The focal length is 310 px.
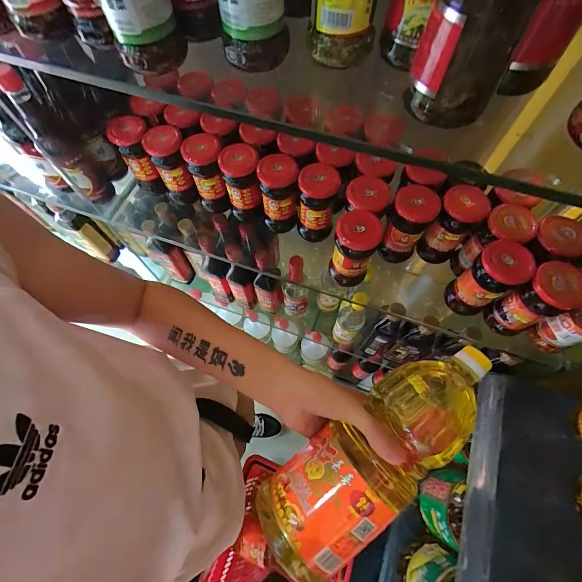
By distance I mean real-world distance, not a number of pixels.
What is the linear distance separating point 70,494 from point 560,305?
540 millimetres

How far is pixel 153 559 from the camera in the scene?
28.2 centimetres

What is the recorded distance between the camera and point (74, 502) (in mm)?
209

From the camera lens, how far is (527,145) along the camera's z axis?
63.6 centimetres

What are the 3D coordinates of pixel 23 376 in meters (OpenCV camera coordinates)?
(-0.164, 0.052, 0.192)

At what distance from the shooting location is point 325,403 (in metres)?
0.322

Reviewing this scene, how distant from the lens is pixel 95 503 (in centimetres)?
22.6

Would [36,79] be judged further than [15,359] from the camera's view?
Yes

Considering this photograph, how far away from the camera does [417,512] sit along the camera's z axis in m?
0.819

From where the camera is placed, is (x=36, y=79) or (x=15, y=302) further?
(x=36, y=79)

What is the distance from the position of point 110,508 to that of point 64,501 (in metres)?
0.046

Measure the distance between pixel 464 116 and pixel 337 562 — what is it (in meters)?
0.400

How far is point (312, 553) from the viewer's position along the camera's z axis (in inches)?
11.13

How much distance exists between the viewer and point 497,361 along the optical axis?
605 millimetres

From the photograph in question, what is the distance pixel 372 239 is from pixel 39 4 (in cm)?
42.5

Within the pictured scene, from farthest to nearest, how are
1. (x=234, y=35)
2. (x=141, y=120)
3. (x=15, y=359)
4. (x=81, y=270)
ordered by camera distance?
(x=141, y=120) > (x=81, y=270) > (x=234, y=35) > (x=15, y=359)

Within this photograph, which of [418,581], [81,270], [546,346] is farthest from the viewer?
[418,581]

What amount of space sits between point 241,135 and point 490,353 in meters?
0.639

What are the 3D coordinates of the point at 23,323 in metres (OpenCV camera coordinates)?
(-0.171, 0.021, 0.200)

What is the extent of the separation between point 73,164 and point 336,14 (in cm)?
49.6

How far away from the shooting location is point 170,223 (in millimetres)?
755

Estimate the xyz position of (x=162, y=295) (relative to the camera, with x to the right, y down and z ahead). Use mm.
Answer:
(-168, 6, 409)

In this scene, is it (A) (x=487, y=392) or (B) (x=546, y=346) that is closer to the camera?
(B) (x=546, y=346)
